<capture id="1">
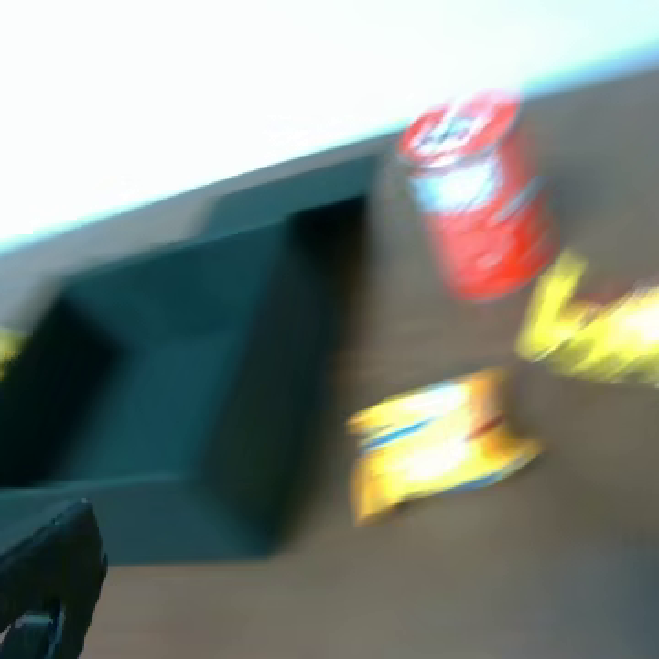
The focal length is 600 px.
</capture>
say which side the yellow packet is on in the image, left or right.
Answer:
right
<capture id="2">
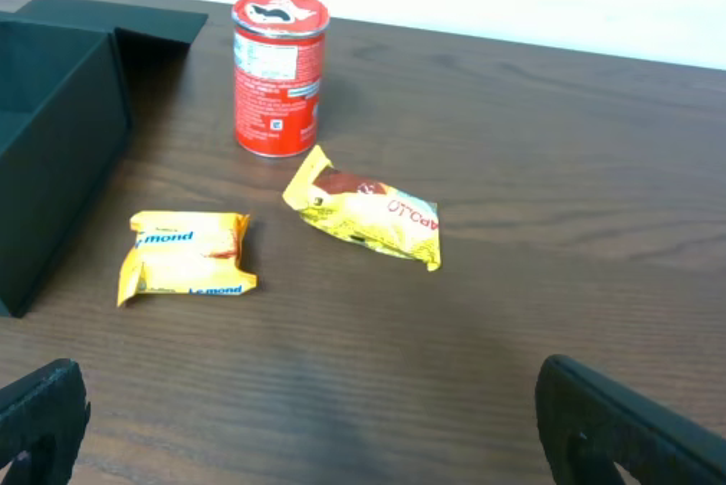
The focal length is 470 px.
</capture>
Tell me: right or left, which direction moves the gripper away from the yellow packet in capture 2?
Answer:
right
